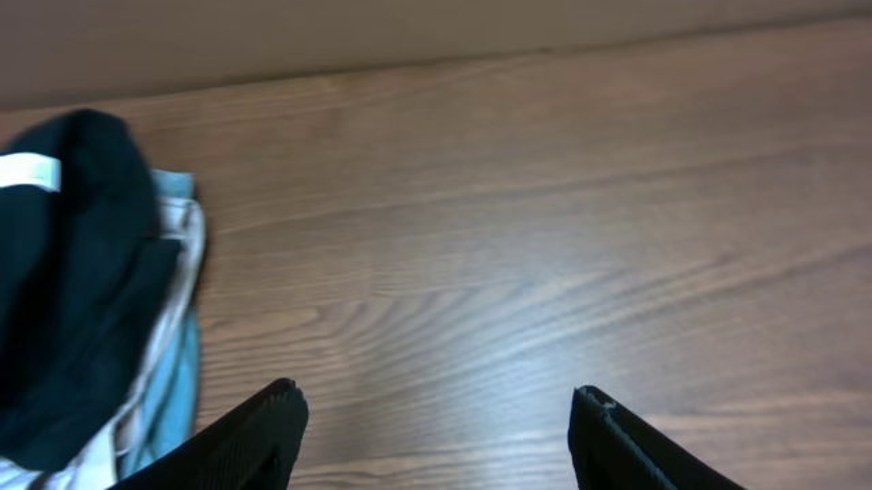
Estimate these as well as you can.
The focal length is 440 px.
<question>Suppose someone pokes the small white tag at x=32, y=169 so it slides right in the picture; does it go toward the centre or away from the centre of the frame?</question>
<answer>toward the centre</answer>
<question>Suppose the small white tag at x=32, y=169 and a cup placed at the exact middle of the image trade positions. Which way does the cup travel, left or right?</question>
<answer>left</answer>
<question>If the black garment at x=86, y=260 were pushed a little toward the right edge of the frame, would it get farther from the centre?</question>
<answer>no</answer>
